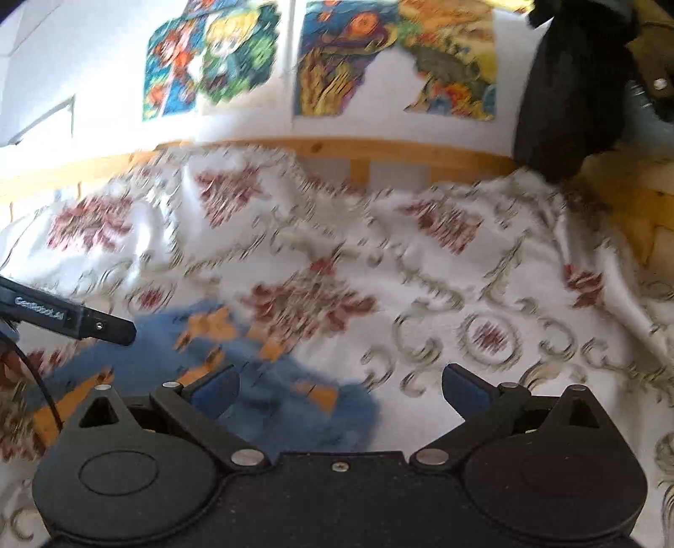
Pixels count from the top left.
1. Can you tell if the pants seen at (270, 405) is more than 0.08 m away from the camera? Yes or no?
Yes
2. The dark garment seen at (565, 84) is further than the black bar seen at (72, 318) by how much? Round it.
0.19 m
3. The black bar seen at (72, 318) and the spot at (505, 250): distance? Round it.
0.47 m
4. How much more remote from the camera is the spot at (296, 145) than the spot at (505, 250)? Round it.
0.33 m
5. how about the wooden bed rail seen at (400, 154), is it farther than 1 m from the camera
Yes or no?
No
